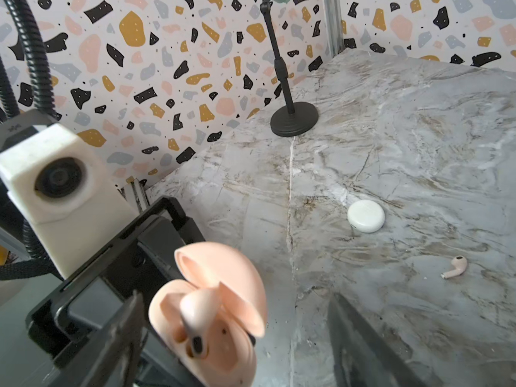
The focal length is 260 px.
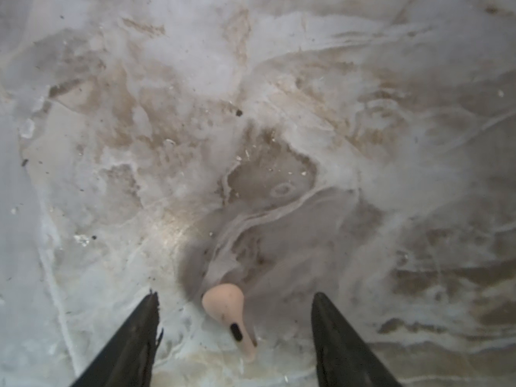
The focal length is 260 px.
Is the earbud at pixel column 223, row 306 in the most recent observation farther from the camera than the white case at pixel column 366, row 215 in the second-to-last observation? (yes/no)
No

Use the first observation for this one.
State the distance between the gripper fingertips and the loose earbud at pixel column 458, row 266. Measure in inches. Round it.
14 inches

